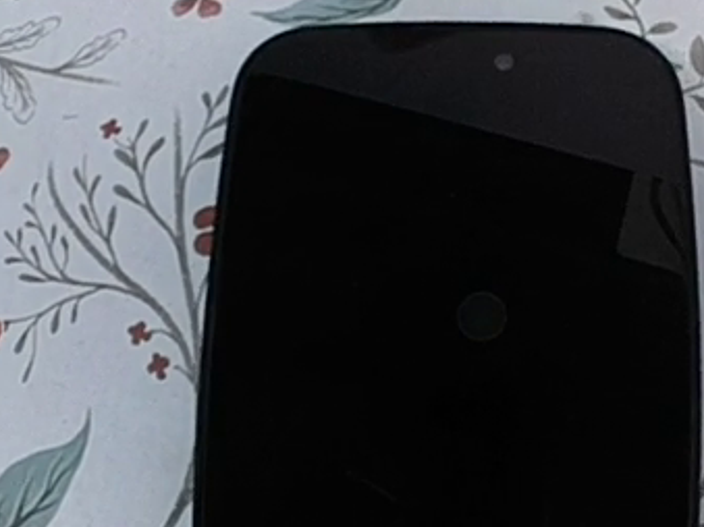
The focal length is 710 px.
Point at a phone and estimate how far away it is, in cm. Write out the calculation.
Position in the image: (447, 463)
Opposite edges: (199, 428), (693, 434)
Size in the image = √((693 - 199)² + (434 - 428)²) = 494 px
Real size ≈ 7.0 cm
Depth = focal length · real size / size in the image = 710 · 7.0 / 494 = 10.1 cm
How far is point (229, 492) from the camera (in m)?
0.096
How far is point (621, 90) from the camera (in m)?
0.103
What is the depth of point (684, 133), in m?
0.102
